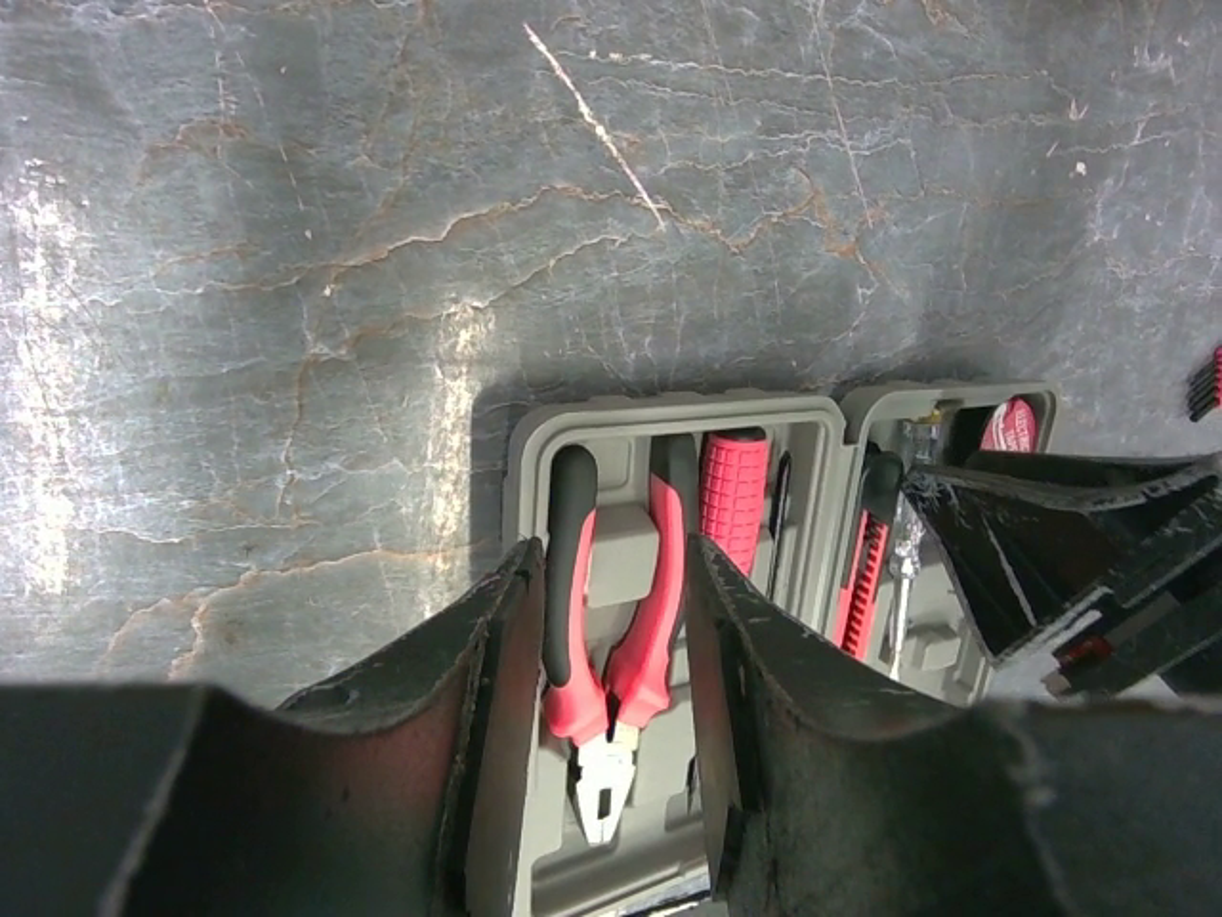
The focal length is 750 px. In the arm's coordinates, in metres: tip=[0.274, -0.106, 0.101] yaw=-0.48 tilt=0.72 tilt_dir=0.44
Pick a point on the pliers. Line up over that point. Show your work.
Pliers: at (604, 715)
Spot straight below the gripper: (472, 443)
Error right in the picture: about 0.034 m
Error up in the picture: about -0.097 m
Picture right, in the arm's axes = (cos(yaw), sin(yaw)) = (cos(-0.48), sin(-0.48)) = (0.887, -0.462)
Picture up, in the arm's axes = (-sin(yaw), cos(yaw)) = (0.462, 0.887)
Move = error right * picture right + error up * picture up = 0.034 * (0.887, -0.462) + (-0.097) * (0.462, 0.887) = (-0.015, -0.102) m
New position = tip + move = (0.274, -0.106) + (-0.015, -0.102) = (0.259, -0.208) m
Distance to move = sqrt((-0.015)^2 + (-0.102)^2) = 0.103 m
Lined up before the move (within 0.02 m)? 0.103 >= 0.02, so no
